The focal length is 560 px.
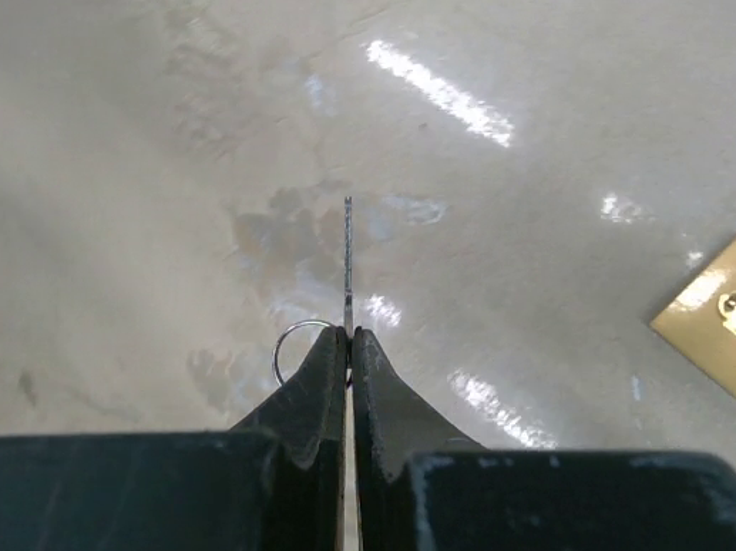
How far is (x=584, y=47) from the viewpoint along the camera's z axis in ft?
0.730

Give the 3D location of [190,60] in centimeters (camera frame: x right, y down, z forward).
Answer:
(-9.9, -11.9, 30.7)

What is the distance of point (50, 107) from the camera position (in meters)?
0.357

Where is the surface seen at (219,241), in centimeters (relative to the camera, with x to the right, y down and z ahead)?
(-8.1, -1.9, 30.3)

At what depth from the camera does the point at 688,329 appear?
0.200 metres

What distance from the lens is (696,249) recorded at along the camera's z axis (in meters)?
0.209

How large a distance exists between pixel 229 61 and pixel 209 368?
16.7 cm

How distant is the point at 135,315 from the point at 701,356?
0.950 feet

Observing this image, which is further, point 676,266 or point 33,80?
point 33,80

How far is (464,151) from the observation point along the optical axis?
0.803 ft

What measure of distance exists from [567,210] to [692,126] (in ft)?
0.174

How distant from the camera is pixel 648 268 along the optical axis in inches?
8.52

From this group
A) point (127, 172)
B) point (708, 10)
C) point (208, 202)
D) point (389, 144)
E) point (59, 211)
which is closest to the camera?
point (708, 10)

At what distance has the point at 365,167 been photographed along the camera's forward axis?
0.265 meters

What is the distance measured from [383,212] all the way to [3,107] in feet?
0.979

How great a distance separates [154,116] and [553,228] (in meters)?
0.230

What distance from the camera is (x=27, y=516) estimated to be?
0.031m

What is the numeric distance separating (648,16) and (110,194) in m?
0.296

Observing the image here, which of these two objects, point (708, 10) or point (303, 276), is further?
point (303, 276)

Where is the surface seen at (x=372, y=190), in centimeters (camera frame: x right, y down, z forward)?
(0.2, -4.0, 26.4)

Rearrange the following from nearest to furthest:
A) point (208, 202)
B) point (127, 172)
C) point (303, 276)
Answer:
1. point (303, 276)
2. point (208, 202)
3. point (127, 172)

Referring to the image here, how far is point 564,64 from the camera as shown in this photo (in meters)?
0.226

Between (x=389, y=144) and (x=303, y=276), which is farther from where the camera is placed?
(x=303, y=276)
